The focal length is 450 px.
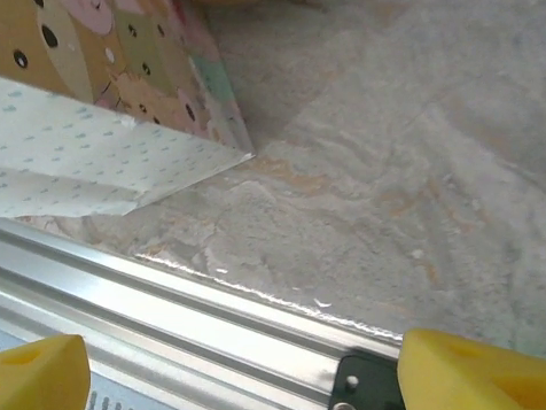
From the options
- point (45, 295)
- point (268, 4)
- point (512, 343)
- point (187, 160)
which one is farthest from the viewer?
point (45, 295)

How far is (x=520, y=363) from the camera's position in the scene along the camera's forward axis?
78 millimetres

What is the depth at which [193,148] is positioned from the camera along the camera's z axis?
0.711 feet

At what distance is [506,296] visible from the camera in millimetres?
252

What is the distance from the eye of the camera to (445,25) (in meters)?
0.26

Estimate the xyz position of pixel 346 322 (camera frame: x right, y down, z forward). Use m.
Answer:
(0.044, 0.070, 0.276)

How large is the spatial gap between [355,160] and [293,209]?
4.8 cm

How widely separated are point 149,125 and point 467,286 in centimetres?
19.4

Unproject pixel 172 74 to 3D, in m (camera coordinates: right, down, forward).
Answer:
(-0.048, -0.063, 0.209)

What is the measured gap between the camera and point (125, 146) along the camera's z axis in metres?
0.18

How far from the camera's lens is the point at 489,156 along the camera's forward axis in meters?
0.25

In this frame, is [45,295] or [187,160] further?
[45,295]

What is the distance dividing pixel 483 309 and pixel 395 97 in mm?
128

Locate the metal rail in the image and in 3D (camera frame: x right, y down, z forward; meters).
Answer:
(215, 310), at (-0.039, 0.070, 0.298)

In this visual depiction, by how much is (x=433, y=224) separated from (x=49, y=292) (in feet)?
0.92

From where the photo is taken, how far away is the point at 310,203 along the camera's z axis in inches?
11.05

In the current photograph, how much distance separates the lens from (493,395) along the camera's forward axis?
0.226 feet

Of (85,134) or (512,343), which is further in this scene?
(512,343)
